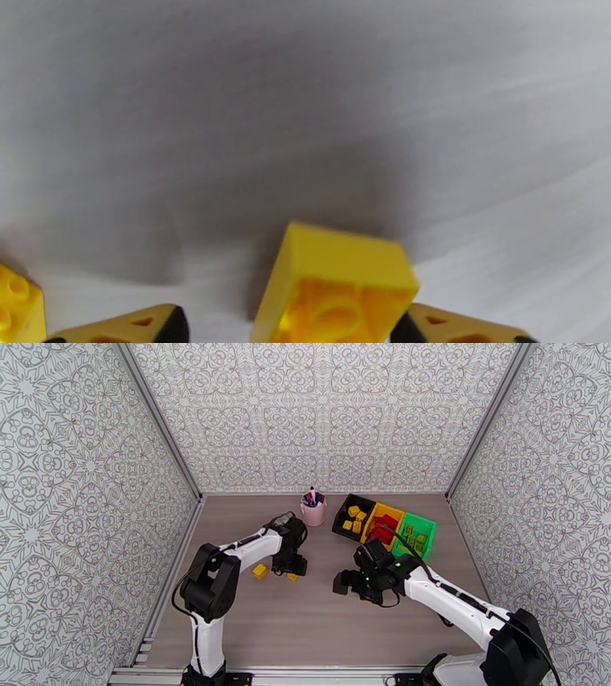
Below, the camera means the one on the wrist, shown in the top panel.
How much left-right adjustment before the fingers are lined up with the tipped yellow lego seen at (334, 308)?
Just about 1.1 centimetres right.
